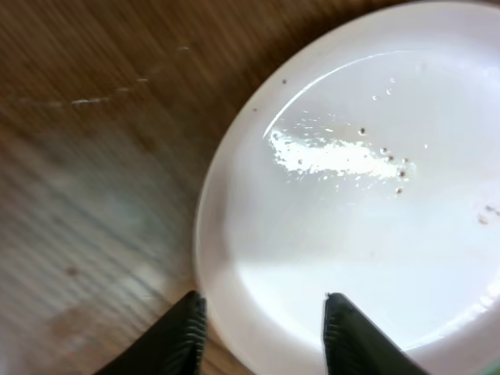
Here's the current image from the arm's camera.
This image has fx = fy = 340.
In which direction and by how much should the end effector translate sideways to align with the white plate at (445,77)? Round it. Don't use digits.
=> eight centimetres to the right
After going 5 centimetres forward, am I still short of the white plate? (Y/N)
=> Y
